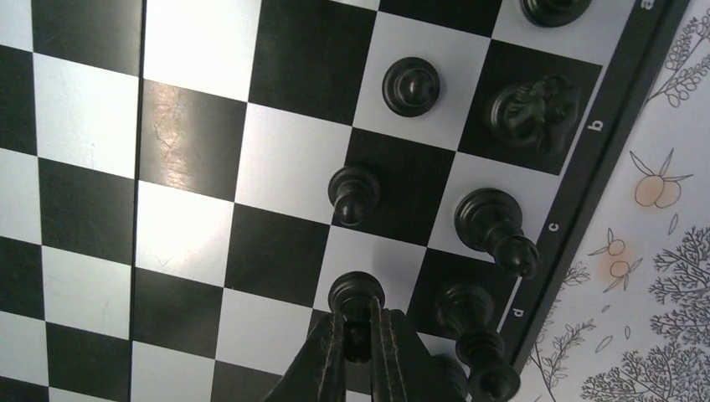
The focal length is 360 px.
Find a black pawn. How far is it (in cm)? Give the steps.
Pixel: (410, 83)
Endpoints: (411, 57), (411, 116)
Span in the image = 116 - 57 = 59 px
Real span ≈ 1.6 cm
Distance from the camera = focal length · real span / span in the image = 360 · 1.6 / 59 = 9.8 cm
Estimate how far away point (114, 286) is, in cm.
12.6
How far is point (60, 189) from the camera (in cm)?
11.7
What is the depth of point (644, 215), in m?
0.12
